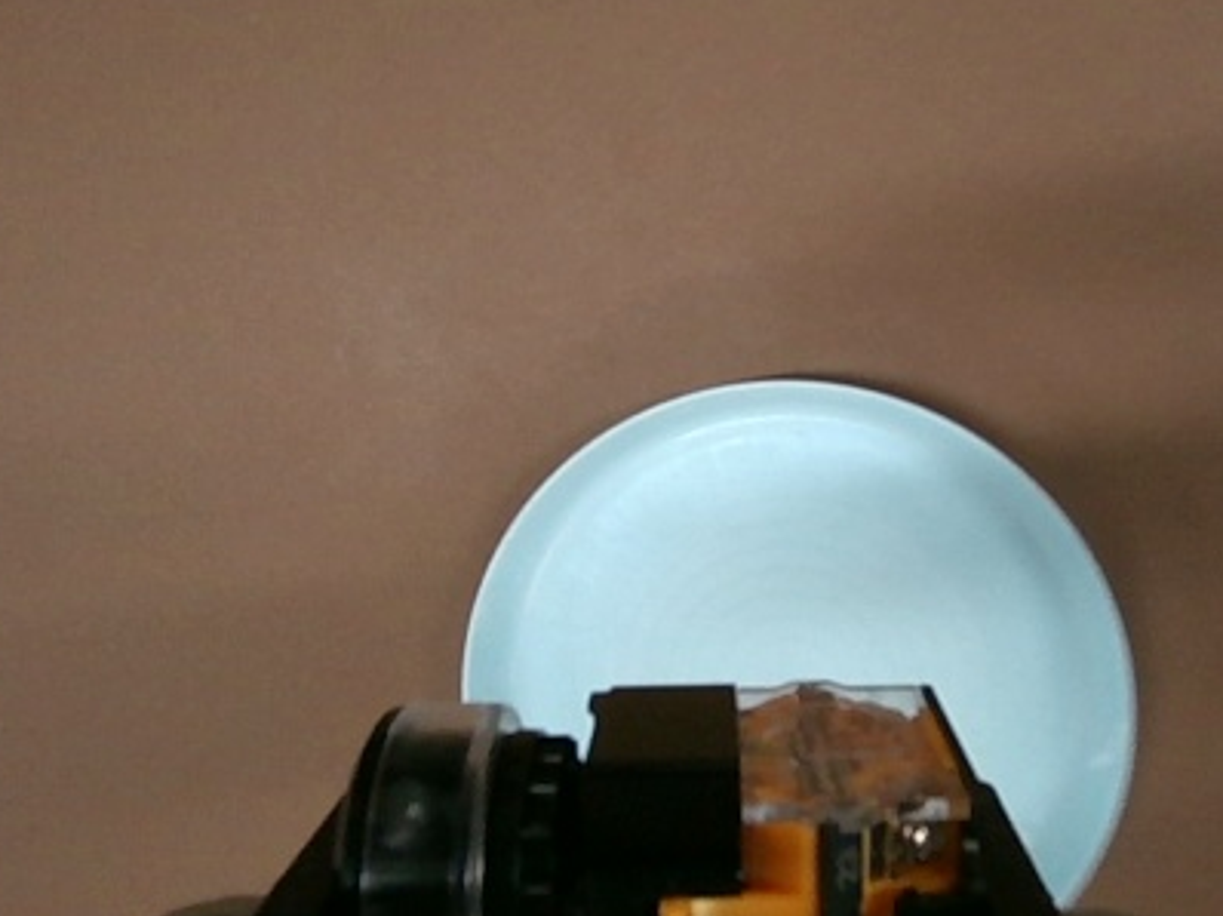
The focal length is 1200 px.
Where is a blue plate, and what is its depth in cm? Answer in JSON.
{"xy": [803, 542], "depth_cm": 33.3}
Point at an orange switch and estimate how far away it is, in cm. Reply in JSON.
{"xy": [769, 883], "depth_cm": 12.5}
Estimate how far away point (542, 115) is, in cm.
33.3
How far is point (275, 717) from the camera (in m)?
0.364
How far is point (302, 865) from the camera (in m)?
0.131
